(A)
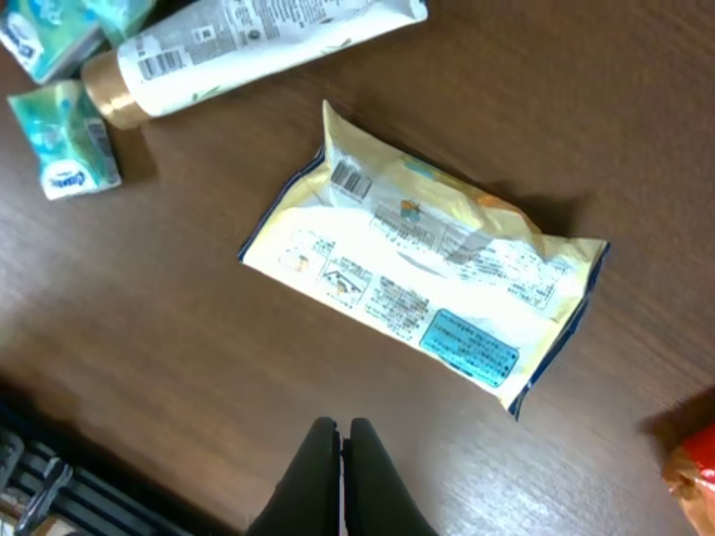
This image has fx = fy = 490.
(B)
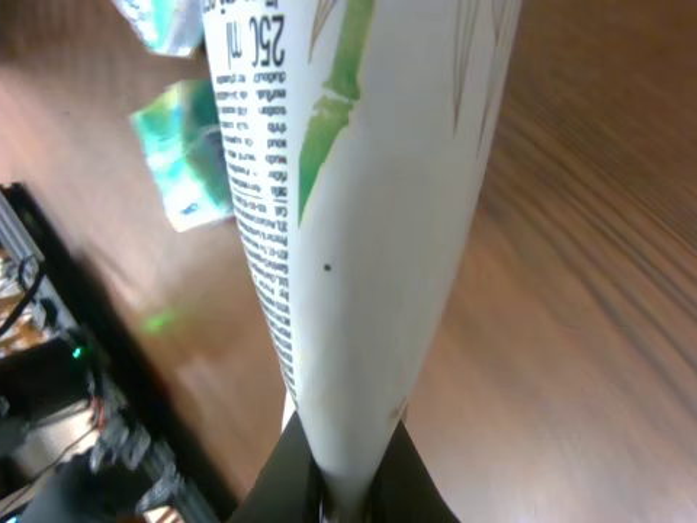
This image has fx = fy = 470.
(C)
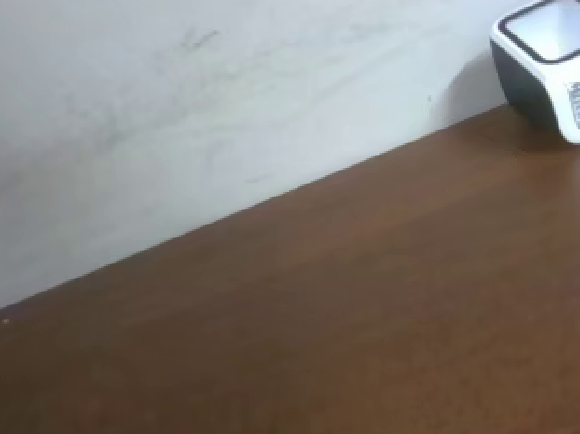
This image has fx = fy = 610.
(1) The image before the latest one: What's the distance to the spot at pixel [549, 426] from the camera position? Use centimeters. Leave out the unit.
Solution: 19.9
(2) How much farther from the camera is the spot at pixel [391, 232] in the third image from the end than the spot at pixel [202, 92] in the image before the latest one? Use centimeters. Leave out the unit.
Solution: 5.9
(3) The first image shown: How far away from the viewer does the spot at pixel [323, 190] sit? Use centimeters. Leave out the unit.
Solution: 30.8
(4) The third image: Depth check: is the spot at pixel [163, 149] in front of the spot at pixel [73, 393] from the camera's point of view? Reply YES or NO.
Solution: NO
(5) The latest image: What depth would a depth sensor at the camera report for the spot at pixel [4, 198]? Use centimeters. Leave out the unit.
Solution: 63.1
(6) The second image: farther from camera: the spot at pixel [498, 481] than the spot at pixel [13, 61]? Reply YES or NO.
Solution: NO
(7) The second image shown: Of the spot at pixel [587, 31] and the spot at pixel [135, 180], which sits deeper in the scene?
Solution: spot at pixel [135, 180]
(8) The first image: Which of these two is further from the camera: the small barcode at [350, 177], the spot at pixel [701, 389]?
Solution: spot at pixel [701, 389]
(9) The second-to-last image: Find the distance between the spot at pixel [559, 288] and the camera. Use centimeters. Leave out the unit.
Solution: 18.2
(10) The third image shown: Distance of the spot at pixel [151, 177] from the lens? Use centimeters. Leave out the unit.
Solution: 62.9
